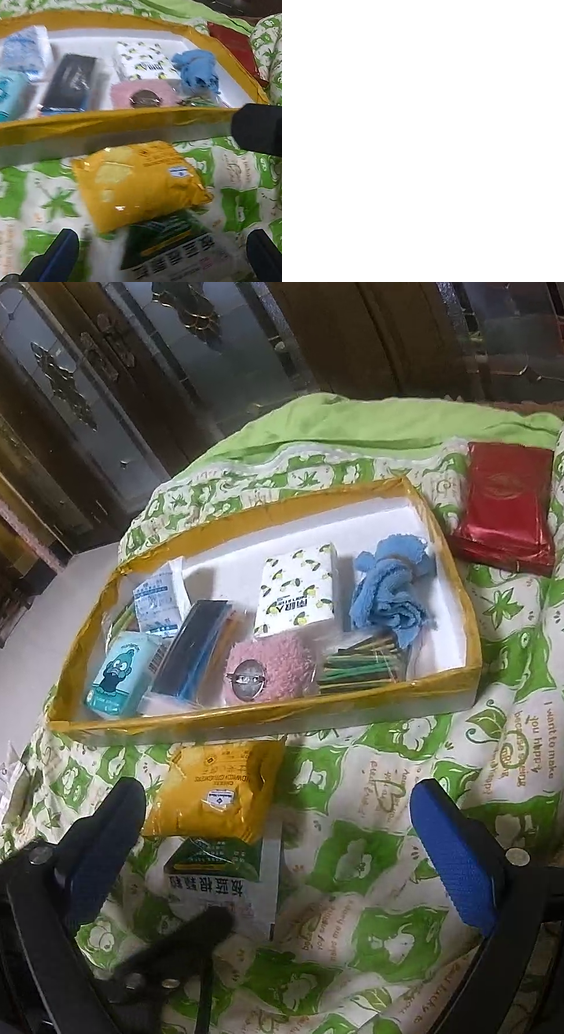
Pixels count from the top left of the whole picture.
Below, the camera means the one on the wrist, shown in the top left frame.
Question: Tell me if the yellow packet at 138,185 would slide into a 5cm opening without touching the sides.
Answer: no

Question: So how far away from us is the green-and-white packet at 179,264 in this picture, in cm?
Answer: approximately 12.3cm

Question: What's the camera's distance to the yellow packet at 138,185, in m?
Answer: approximately 0.126m

